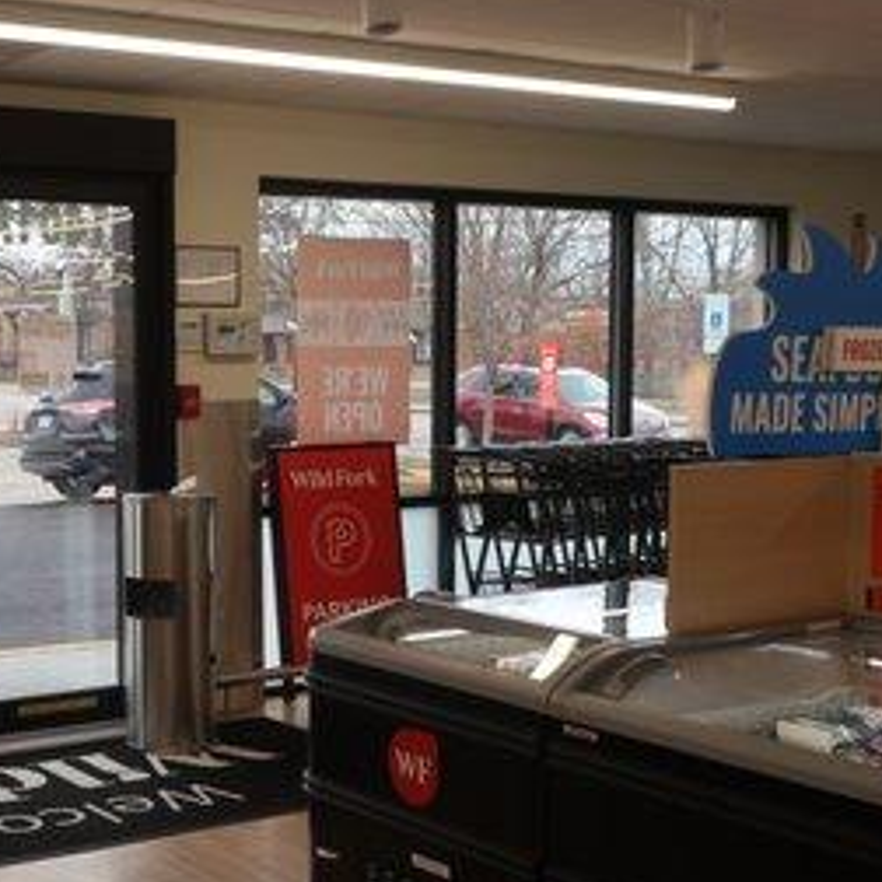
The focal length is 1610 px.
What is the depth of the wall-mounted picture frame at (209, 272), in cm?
694.5
